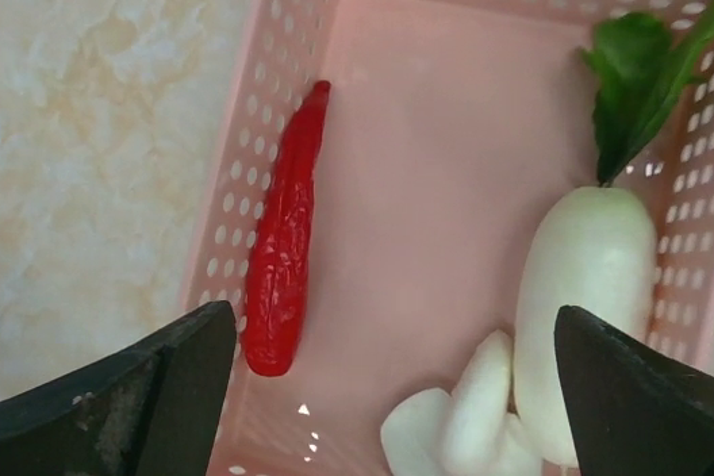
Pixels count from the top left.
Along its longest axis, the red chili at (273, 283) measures 137 mm.
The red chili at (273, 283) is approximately 25 mm in width.
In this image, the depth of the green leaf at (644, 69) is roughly 273 mm.
